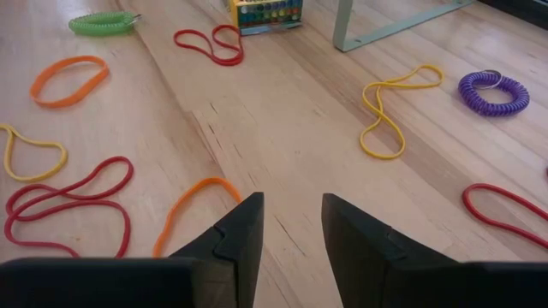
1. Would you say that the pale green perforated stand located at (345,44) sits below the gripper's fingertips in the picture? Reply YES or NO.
NO
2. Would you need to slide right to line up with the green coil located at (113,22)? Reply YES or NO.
NO
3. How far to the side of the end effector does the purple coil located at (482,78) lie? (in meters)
0.170 right
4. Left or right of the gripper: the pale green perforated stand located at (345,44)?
right
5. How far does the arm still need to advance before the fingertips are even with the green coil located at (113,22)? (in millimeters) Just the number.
232
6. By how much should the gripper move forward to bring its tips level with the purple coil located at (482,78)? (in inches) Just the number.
5.8
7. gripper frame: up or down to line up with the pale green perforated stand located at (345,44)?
up
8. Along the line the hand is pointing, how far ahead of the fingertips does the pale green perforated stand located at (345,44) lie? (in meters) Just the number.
0.203
